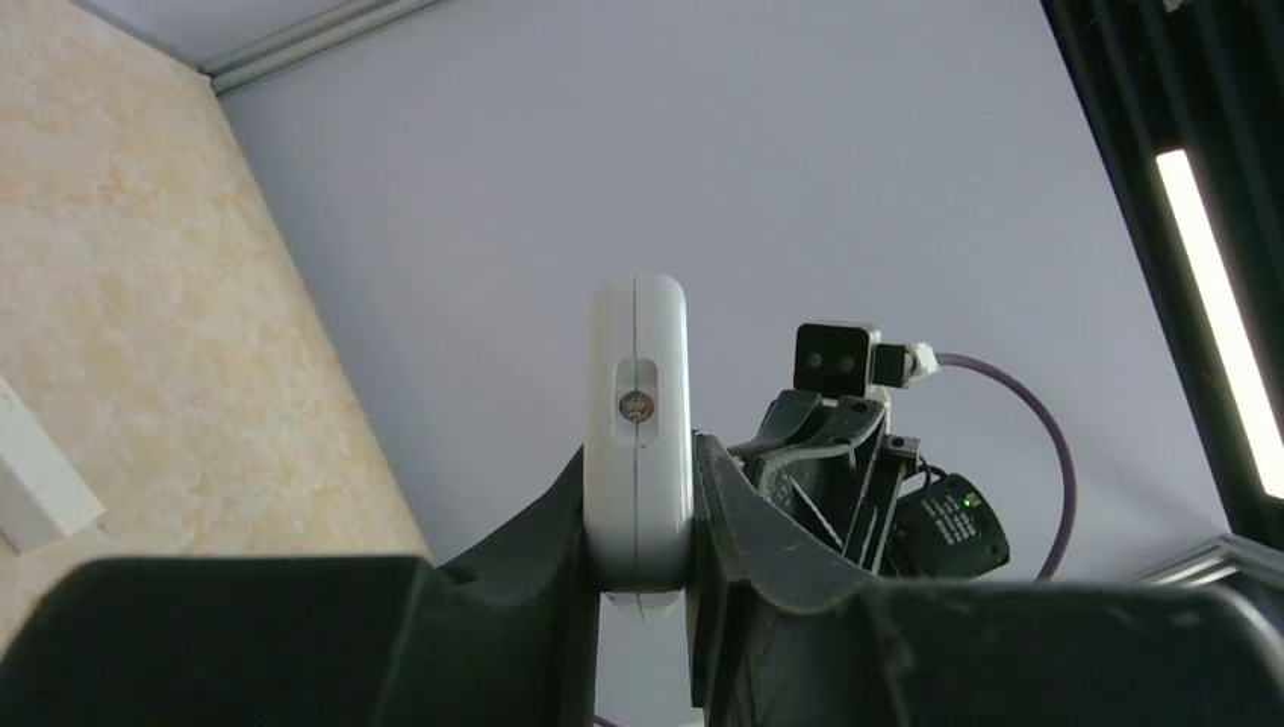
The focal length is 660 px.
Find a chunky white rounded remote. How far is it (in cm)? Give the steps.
Location: (639, 476)
Edges: (585, 446), (691, 446)
Span in the image = 691 - 585 = 106 px
Physical span ≈ 1.7 cm
Distance from the camera = focal length · physical span / span in the image = 660 · 1.7 / 106 = 10.6 cm
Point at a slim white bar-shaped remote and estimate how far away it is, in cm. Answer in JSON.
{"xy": [50, 506], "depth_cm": 31.0}
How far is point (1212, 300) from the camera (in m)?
2.044
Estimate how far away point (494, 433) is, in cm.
79.8
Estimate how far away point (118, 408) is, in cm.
40.4
